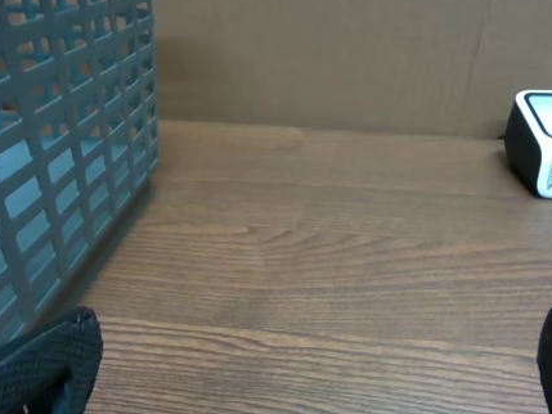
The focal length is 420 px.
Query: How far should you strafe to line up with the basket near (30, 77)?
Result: 14.6 cm left.
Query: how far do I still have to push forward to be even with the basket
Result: Approximately 14.5 cm.
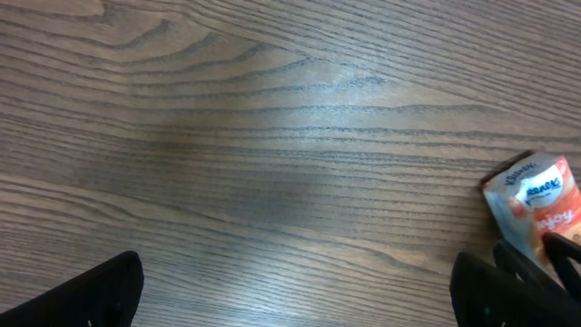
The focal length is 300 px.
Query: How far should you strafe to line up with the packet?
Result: 17.3 cm right.
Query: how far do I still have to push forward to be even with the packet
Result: Approximately 10.9 cm.
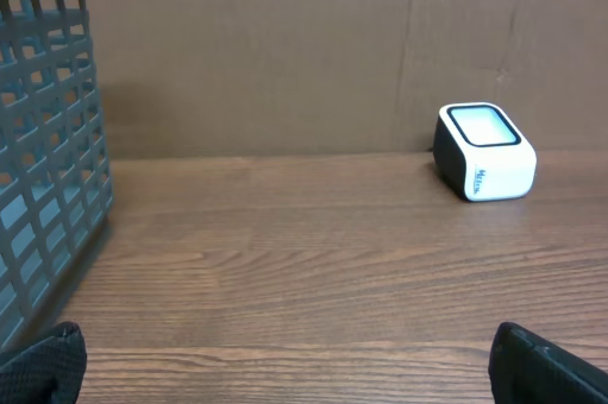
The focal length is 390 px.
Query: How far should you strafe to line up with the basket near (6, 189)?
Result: 17.3 cm left.
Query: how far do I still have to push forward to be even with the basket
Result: Approximately 15.0 cm.
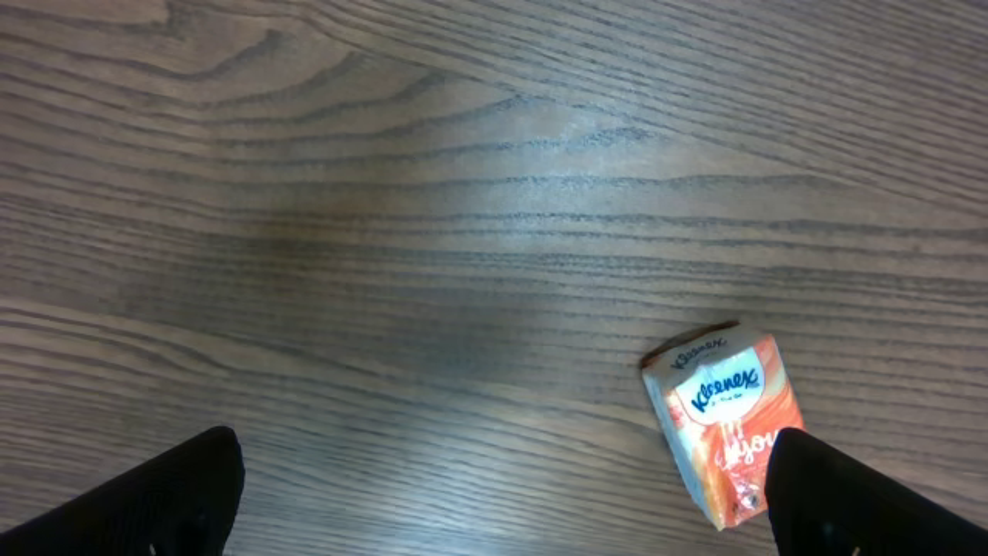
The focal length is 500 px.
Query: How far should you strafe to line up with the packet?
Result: 9.1 cm right.
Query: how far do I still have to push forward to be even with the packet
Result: Approximately 9.4 cm.
